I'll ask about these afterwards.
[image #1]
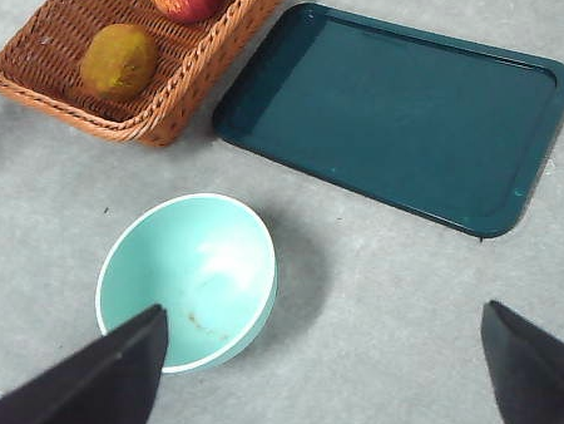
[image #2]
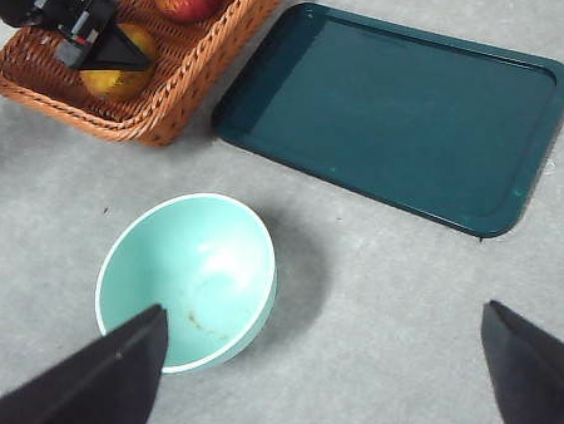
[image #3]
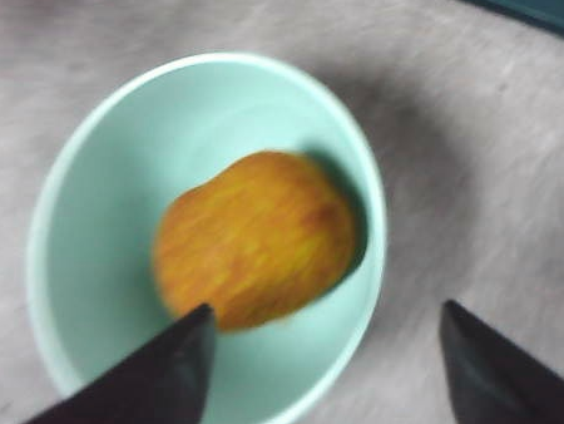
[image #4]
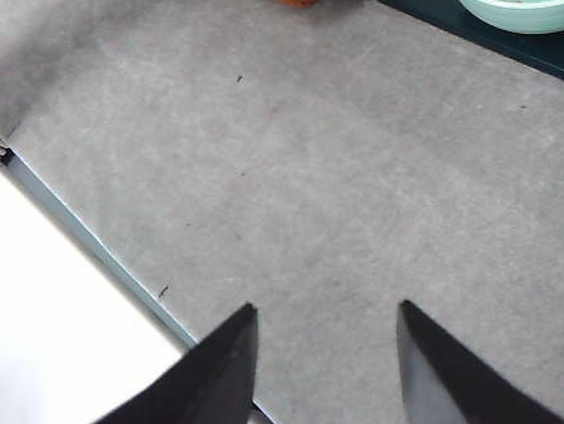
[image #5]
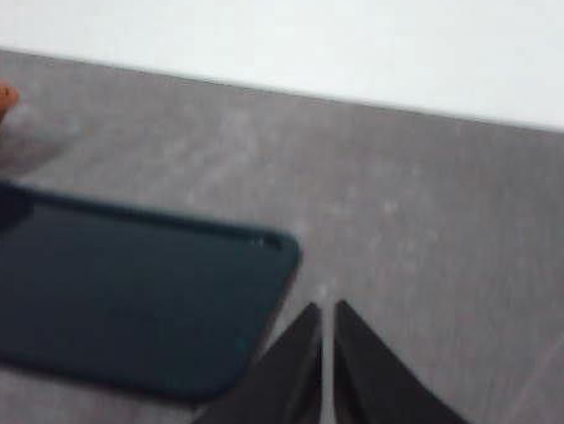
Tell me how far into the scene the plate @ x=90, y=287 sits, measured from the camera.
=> About 14.1 inches from the camera.
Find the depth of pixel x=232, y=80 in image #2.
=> Roughly 20.3 inches from the viewpoint.
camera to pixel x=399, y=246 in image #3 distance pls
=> Depth: 8.2 inches.
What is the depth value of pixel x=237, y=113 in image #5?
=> It's roughly 26.0 inches from the lens.
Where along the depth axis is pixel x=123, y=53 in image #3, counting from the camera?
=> About 10.6 inches.
